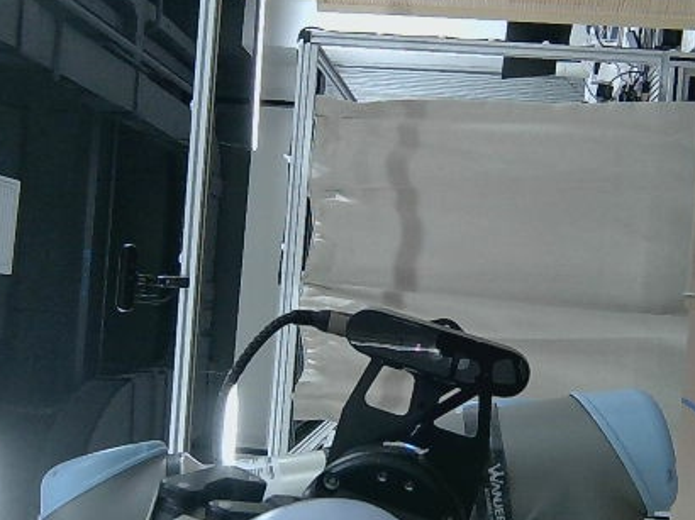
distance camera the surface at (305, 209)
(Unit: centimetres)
207.6 centimetres
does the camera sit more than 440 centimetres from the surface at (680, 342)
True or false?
false
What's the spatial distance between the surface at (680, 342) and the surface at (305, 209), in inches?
39.6 inches
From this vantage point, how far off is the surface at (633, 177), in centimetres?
190.1 centimetres
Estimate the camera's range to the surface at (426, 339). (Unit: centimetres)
37.6 centimetres
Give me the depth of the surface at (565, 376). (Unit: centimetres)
190.0 centimetres
